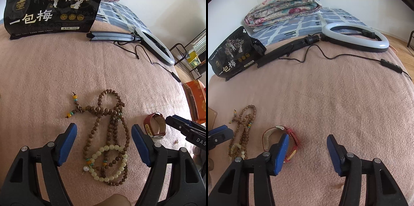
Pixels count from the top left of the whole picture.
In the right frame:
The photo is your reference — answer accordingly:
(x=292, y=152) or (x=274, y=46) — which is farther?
(x=274, y=46)

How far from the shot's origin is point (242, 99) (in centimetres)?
21.5

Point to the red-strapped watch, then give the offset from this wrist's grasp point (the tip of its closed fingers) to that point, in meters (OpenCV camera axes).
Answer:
[292, 134], offset (-0.021, 0.000, 0.008)

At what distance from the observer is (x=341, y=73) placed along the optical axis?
190mm

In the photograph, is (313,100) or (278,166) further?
(313,100)

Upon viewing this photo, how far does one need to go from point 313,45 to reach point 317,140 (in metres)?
0.258

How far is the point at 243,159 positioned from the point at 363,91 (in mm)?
198

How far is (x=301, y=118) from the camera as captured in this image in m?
0.159

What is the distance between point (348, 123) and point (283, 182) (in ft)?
0.464

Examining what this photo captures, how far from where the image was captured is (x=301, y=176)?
11.3 centimetres

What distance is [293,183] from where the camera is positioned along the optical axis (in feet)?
0.357

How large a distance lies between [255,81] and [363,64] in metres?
0.280

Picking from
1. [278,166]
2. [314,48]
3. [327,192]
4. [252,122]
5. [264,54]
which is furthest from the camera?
[264,54]

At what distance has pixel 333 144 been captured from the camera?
0.291ft

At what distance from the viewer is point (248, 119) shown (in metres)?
0.176

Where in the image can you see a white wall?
(218,31)

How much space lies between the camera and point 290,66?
23.2cm

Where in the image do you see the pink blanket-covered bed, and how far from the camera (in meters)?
(353, 103), 0.155 meters

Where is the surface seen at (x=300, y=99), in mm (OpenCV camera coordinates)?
(-19, -7, 178)

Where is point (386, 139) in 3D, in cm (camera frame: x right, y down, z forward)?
(12.3, 5.5, 11.3)
